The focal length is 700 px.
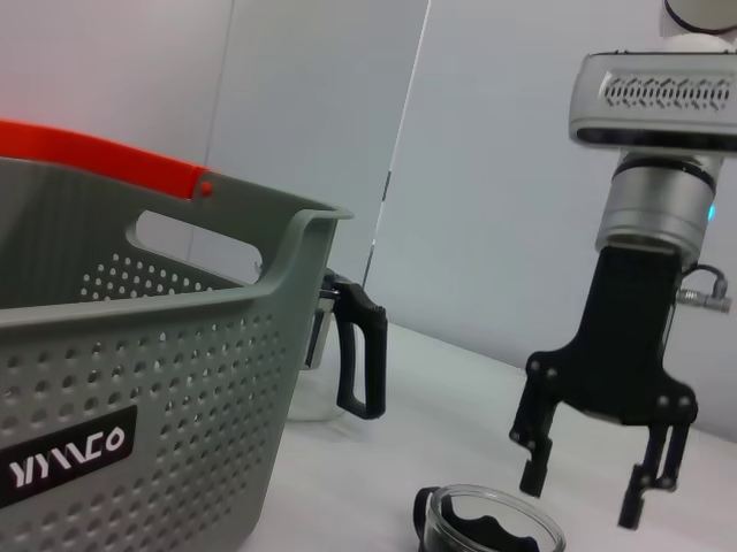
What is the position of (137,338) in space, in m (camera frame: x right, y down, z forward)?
(-0.082, 0.021, 0.258)

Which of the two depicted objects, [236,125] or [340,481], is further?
[236,125]

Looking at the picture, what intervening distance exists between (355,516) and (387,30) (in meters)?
0.600

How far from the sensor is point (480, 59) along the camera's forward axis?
2.953 feet

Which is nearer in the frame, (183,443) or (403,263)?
(183,443)

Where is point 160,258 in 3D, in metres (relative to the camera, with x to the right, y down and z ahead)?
(-0.133, -0.015, 0.466)

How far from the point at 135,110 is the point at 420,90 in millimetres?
474

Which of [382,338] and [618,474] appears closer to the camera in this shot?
[382,338]

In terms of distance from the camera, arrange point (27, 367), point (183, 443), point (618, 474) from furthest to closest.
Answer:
point (618, 474) > point (183, 443) > point (27, 367)

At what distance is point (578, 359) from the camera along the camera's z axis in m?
0.393

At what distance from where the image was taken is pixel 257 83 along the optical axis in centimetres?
67.2

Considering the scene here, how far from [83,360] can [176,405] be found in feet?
0.192

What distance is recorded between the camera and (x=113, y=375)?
0.256m

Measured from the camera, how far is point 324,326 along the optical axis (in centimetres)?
58.9

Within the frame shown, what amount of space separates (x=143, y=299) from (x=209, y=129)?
410mm

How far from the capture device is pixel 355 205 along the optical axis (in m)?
0.913

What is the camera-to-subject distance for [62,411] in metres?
0.238

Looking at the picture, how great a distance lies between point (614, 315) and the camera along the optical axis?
387 mm

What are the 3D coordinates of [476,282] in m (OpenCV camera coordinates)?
(0.154, 0.002, 0.936)

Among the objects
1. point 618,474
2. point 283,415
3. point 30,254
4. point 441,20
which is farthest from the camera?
point 441,20

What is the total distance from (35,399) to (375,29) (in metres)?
0.695

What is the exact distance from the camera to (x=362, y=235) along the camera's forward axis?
0.956 meters

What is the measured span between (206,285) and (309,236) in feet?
0.452
